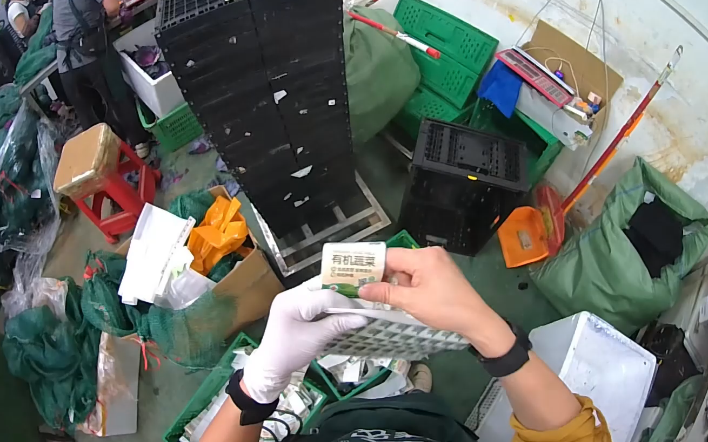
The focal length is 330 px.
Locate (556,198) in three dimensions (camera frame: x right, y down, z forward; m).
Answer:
(0.962, -0.104, 1.367)

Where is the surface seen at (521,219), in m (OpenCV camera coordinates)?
(0.907, -0.007, 1.635)

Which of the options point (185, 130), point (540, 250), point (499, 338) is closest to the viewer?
point (499, 338)

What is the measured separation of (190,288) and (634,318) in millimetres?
1718

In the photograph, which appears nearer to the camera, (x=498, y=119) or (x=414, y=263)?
(x=414, y=263)

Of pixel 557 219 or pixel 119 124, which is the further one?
pixel 119 124

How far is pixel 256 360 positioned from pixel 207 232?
2.504 ft

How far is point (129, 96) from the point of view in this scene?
169.4 cm

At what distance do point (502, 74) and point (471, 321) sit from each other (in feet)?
3.77

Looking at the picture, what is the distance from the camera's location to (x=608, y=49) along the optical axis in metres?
0.81

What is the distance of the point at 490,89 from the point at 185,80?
3.660ft

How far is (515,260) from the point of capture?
1508mm

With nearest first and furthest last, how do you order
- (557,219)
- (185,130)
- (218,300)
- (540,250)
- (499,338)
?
(499,338), (218,300), (557,219), (540,250), (185,130)

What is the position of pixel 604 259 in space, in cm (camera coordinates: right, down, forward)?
(100.6, 16.3, 105.0)

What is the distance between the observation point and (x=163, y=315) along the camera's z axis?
0.84 meters

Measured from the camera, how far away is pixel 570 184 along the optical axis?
4.870 feet

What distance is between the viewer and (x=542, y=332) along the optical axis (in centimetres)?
93.7

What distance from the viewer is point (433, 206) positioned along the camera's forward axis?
5.276ft

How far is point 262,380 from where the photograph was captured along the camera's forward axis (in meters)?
0.29

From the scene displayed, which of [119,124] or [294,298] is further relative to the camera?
[119,124]

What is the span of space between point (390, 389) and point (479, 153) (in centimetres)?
94.4

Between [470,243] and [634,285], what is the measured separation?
830 millimetres

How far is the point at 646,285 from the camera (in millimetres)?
888
